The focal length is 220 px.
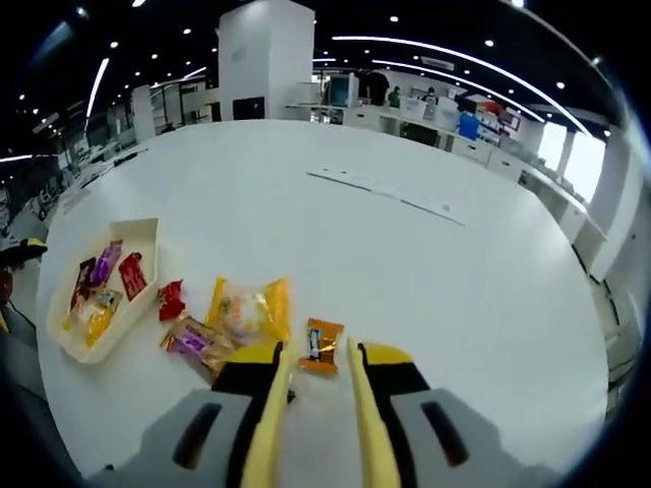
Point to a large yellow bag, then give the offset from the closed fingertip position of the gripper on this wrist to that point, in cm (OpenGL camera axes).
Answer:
(249, 308), offset (-6.5, 1.1, -2.3)

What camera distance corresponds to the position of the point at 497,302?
0.175 m

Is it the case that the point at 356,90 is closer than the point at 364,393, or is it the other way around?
the point at 364,393

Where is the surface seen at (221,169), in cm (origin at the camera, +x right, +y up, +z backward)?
(-22.2, 17.8, -41.3)

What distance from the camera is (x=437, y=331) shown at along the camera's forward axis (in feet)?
0.513

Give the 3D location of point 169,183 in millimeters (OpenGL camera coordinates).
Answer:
(-338, 147, -371)

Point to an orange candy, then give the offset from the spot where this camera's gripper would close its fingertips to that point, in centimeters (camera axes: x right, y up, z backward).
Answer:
(321,344), offset (-1.1, -1.2, -1.4)

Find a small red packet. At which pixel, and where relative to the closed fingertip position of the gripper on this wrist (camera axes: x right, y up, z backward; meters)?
[171, 299], offset (-0.144, 0.011, -0.025)

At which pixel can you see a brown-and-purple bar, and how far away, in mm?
(199, 346), 116 mm

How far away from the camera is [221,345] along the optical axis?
0.123 m

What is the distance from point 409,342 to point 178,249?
0.265 meters

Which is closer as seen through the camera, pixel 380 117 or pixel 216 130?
pixel 216 130

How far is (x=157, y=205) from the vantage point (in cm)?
29.8

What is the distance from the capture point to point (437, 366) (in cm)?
13.2

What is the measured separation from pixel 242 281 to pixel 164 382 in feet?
0.398

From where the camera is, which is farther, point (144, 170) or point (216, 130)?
point (216, 130)

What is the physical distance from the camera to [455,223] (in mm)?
289

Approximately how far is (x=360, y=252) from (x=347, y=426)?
6.69 inches

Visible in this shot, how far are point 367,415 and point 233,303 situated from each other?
0.129 metres

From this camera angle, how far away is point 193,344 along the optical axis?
0.116 meters

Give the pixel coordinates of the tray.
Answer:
[142, 240]

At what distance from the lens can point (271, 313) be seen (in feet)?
0.499
